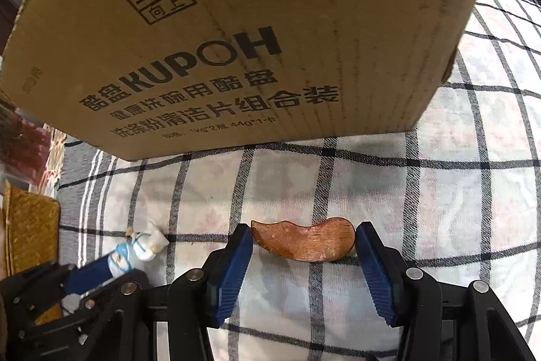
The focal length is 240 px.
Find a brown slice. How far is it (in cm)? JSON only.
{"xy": [326, 241], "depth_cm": 11.2}
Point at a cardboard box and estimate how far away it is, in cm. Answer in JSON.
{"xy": [176, 27], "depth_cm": 5.2}
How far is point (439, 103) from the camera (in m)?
0.135
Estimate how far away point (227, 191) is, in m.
0.146
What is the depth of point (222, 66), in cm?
7.2
